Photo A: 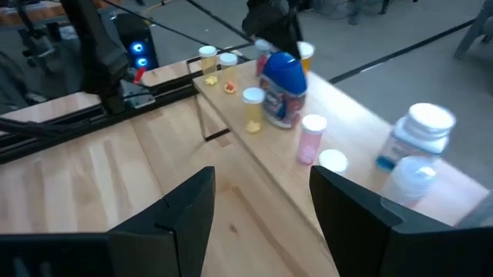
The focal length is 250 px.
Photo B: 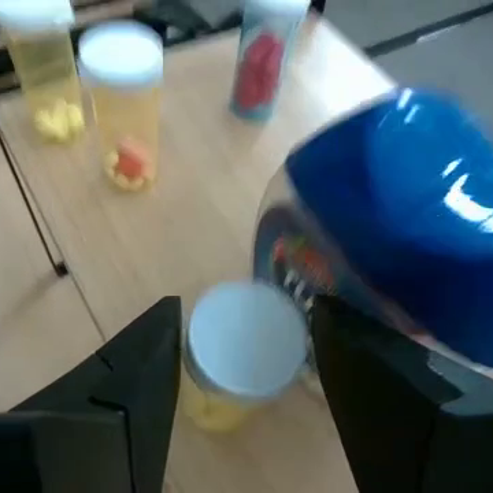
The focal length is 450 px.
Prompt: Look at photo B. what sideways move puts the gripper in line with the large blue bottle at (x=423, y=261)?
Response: 28 millimeters to the right

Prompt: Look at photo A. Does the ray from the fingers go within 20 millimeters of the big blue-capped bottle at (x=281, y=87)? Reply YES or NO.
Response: NO

